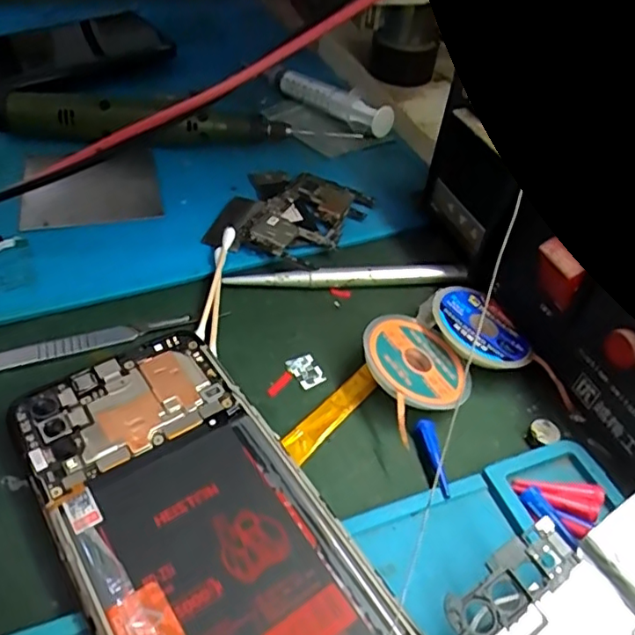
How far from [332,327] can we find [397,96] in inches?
7.35

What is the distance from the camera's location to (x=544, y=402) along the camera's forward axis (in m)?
0.231

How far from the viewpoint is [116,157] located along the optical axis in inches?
12.34

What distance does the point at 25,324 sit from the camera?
23.5 cm

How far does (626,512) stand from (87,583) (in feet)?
0.510

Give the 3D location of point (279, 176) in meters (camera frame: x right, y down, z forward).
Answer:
(-0.021, -0.076, 0.313)

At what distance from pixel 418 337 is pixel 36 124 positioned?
0.784 ft

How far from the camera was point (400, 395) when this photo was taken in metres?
0.207

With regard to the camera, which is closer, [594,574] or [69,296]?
[594,574]

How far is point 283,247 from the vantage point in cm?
26.8

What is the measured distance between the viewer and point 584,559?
16.1cm

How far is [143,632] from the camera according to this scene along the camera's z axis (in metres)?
0.152

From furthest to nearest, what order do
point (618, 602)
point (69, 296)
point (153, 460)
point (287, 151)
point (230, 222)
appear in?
point (287, 151), point (230, 222), point (69, 296), point (153, 460), point (618, 602)

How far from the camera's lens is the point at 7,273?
251mm

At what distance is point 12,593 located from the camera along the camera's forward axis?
6.52 inches

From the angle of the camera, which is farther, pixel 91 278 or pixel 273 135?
pixel 273 135

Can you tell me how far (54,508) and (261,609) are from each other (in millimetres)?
70

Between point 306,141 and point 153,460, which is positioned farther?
point 306,141

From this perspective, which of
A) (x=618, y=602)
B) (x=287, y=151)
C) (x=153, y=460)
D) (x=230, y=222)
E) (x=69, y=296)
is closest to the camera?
(x=618, y=602)

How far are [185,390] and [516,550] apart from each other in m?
0.119

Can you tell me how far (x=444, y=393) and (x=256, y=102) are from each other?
0.244 m

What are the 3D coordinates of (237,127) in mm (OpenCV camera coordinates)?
(-46, -108, 328)

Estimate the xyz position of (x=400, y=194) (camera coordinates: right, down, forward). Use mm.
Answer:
(45, -67, 313)
